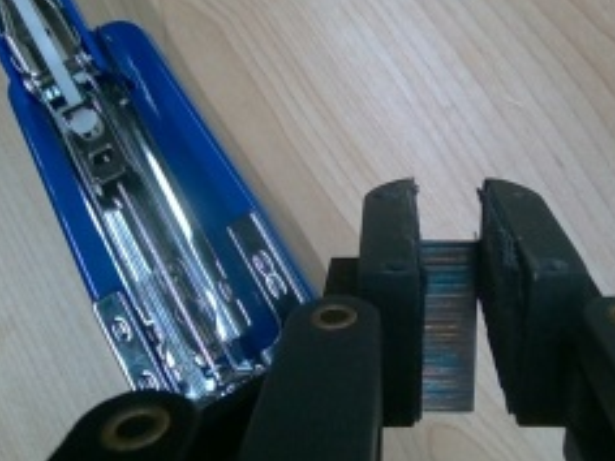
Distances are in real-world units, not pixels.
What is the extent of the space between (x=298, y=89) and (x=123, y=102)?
2.17 inches

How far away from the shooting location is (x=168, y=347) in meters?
0.17

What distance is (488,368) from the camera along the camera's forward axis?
0.555 ft

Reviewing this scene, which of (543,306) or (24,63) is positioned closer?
(543,306)

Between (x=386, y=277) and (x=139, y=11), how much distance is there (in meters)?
0.17

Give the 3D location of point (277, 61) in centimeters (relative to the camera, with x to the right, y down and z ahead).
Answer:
(-1.0, -5.9, 20.0)

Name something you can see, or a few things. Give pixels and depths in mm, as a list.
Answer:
- staple strip [449,324]: 93 mm

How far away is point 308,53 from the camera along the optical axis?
19.9cm

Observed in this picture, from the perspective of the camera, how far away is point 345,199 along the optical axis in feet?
0.61

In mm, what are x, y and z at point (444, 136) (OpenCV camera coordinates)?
(46, -32, 185)

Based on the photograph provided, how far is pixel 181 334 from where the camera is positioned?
166 millimetres

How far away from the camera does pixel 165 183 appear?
17.1 cm

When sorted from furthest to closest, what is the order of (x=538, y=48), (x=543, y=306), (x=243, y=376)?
1. (x=538, y=48)
2. (x=243, y=376)
3. (x=543, y=306)

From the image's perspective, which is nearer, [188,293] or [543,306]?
[543,306]

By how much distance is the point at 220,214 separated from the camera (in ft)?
0.58

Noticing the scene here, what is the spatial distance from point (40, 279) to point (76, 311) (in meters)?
0.02

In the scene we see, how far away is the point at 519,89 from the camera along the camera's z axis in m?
0.18
